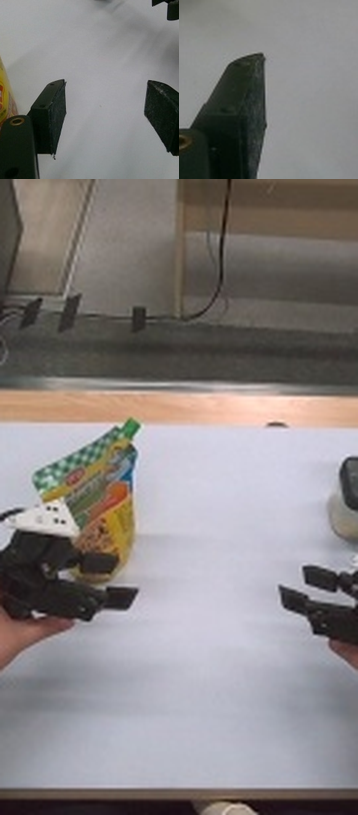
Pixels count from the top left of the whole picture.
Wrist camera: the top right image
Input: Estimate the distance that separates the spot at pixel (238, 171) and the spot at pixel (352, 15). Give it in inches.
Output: 7.5
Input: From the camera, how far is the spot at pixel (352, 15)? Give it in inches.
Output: 9.5
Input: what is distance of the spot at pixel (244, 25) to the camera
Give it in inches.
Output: 10.4
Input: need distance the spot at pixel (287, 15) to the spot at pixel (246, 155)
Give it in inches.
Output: 7.7
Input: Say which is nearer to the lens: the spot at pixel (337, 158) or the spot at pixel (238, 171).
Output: spot at pixel (238, 171)
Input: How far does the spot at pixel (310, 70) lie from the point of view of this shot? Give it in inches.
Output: 8.8
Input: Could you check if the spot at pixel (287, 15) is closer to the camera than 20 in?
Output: Yes.
